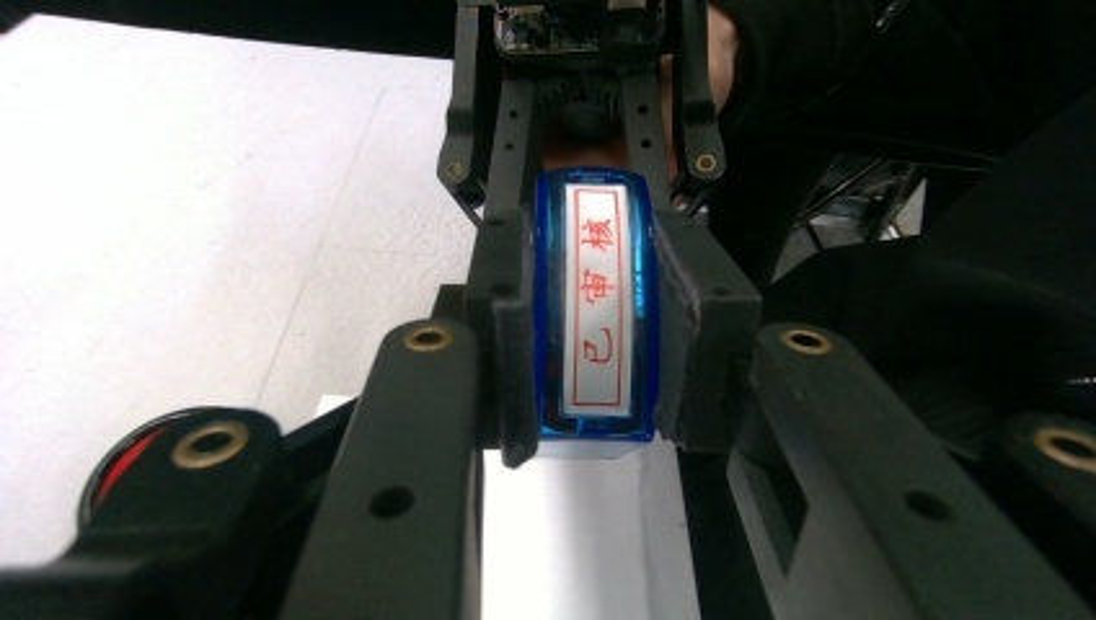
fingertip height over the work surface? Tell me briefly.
I'd estimate 163 millimeters.
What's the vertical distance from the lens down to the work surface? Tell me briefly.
The camera is at 241 millimeters.
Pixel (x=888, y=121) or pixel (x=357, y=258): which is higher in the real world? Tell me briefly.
It's pixel (x=888, y=121).
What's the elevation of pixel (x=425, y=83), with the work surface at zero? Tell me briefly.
It's 0 millimeters up.
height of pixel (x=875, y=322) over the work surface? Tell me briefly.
Its height is 29 millimeters.
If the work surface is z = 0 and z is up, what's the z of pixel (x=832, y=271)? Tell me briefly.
It's 18 millimeters up.
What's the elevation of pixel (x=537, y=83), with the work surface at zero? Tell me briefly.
Its height is 157 millimeters.
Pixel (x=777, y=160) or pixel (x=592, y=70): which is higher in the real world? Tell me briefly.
Pixel (x=592, y=70) is higher.
